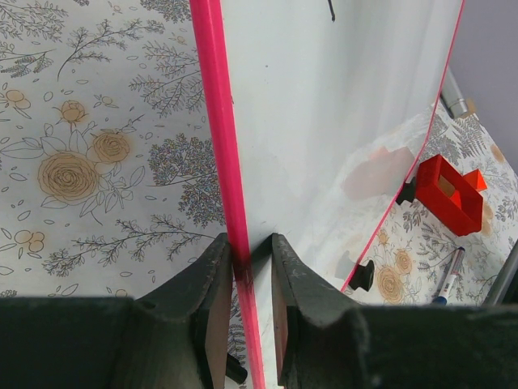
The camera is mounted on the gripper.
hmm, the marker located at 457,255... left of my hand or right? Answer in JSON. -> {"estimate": "right"}
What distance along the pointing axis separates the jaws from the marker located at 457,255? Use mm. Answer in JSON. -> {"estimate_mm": 154}
